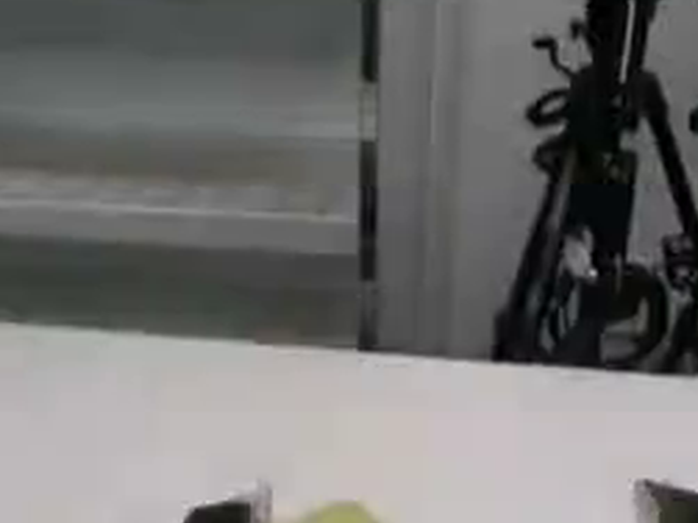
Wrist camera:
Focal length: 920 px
Given the spot at (212, 157) and the spot at (524, 173), return the one farther from the camera. Probably the spot at (524, 173).
So how far is the spot at (524, 173) from the spot at (374, 4)? A rough figure will do. Just about 0.7 metres.
I'm wondering how far the spot at (212, 157) is from the spot at (240, 290). A rough figure will do. About 0.2 metres, straight-line.
I need to know if the spot at (677, 48) is closer than 3 metres to the camera. Answer yes or no. Yes.
In this photo, does the spot at (485, 159) lie less than 4 metres from the point the shot was taken from? Answer yes or no. Yes.
is the spot at (682, 338) more distant from the lens than the spot at (240, 290)
Answer yes or no. No.
What is the distance between the spot at (485, 159) and the spot at (677, 48), measured point to point? A rough figure will do. ~0.3 metres
Estimate the camera's range to the spot at (374, 4). A rough figure will do. Somewhere near 0.8 metres.
